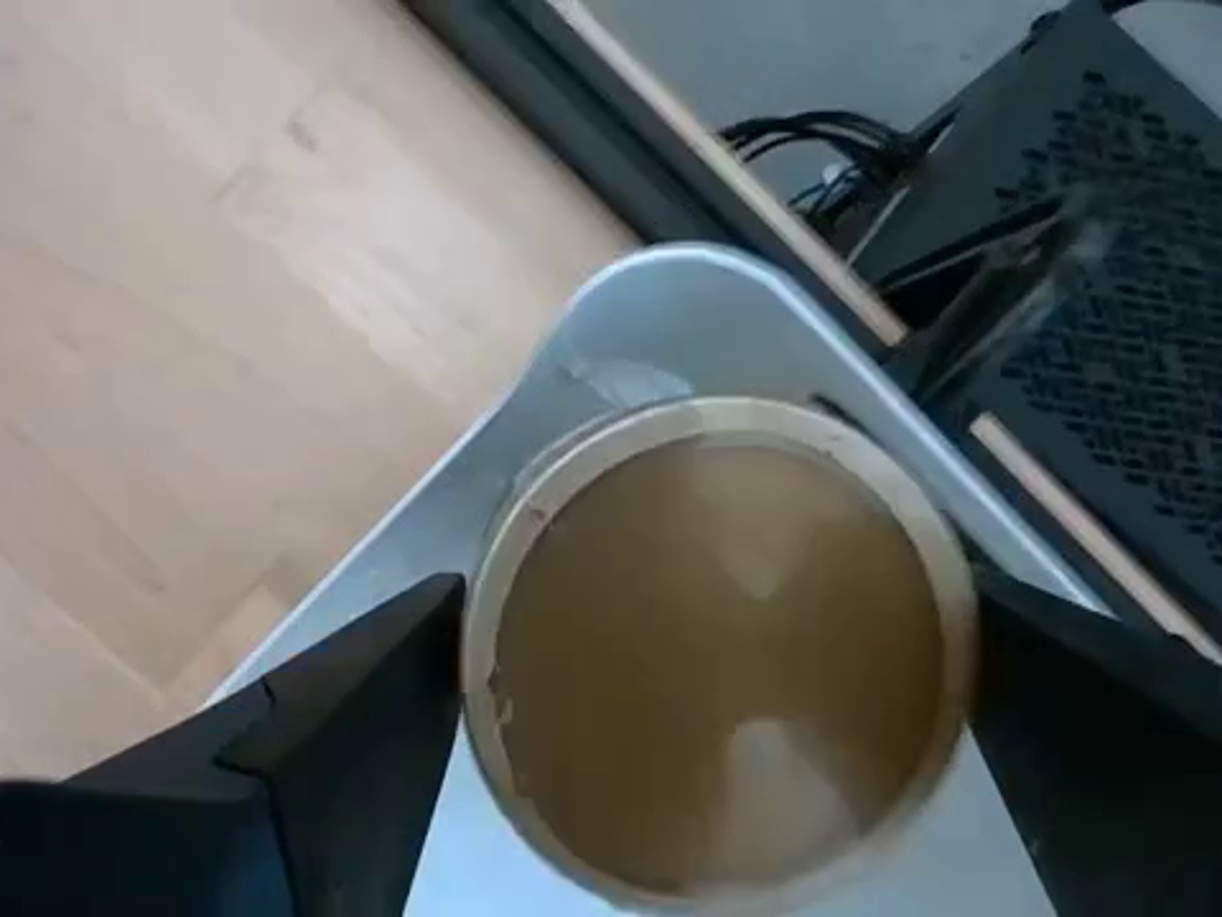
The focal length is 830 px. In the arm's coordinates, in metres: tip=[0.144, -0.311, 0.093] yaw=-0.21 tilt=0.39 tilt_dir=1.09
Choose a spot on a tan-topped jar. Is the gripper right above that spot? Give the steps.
Tan-topped jar: pixel (716, 648)
Spot straight below the gripper: (697, 604)
Error right in the picture ≈ -0.002 m
Error up in the picture ≈ -0.002 m
Picture right, in the arm's axes = (cos(yaw), sin(yaw)) = (cos(-0.21), sin(-0.21)) = (0.978, -0.208)
Picture up, in the arm's axes = (-sin(yaw), cos(yaw)) = (0.208, 0.978)
Move = error right × picture right + error up × picture up = -0.002 × (0.978, -0.208) + (-0.002) × (0.208, 0.978) = (-0.002, -0.002) m
Target = tip + move = (0.144, -0.311) + (-0.002, -0.002) = (0.142, -0.313) m
Distance to move = √((-0.002)² + (-0.002)²) = 0.003 m
Lined up (within 0.02 m)? 0.003 < 0.02, so yes
